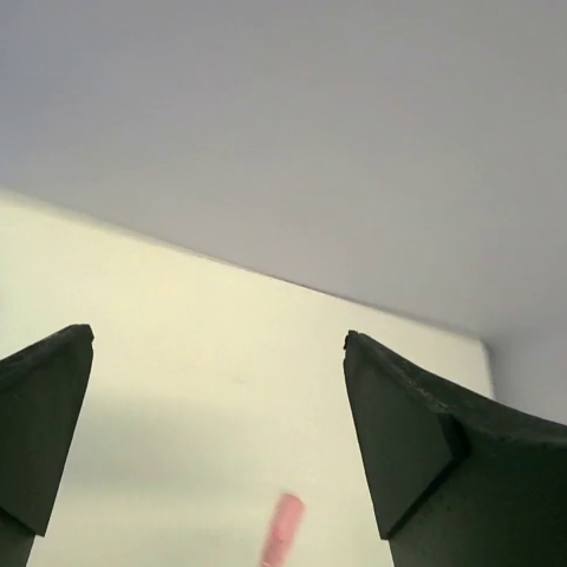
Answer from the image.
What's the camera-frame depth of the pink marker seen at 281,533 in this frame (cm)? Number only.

51.1

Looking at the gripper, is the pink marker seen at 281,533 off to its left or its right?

right

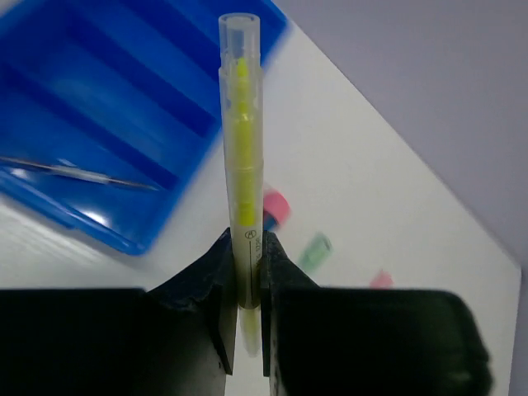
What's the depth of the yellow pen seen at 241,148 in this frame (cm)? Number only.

8.6

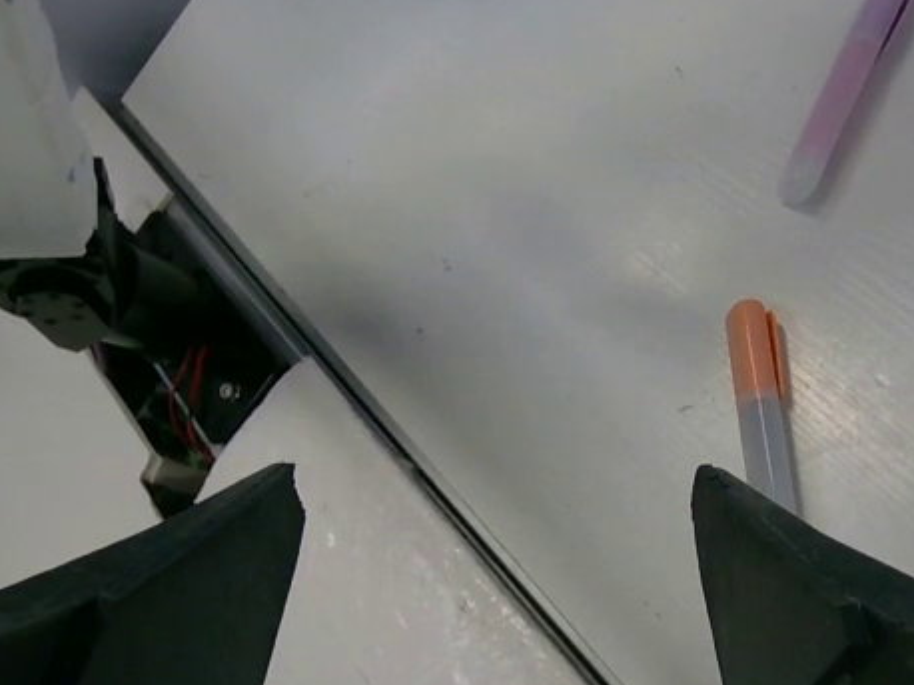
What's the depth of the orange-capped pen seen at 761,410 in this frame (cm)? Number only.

32.3

